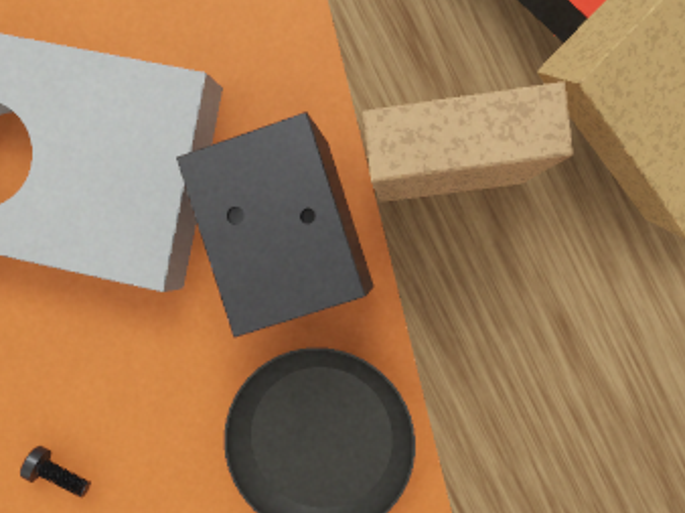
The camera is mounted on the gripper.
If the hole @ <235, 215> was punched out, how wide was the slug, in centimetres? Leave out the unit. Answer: 0.6
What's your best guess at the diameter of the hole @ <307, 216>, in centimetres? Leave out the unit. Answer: 0.5
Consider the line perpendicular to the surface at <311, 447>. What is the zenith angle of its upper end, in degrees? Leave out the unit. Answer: 0
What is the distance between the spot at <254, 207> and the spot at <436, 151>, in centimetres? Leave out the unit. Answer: 6.3
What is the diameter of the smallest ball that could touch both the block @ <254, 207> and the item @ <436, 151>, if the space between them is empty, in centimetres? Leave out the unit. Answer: 1.3
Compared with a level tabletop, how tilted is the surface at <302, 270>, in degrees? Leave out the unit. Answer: 0
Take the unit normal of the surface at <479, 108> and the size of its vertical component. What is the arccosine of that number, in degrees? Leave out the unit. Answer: 1
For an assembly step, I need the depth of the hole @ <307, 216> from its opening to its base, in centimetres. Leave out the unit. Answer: 0.7
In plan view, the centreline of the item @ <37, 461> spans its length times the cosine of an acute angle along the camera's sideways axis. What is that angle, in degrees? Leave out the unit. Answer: 25
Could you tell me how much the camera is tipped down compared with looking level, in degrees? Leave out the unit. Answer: 85
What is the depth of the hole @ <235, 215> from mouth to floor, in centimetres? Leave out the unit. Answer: 0.4
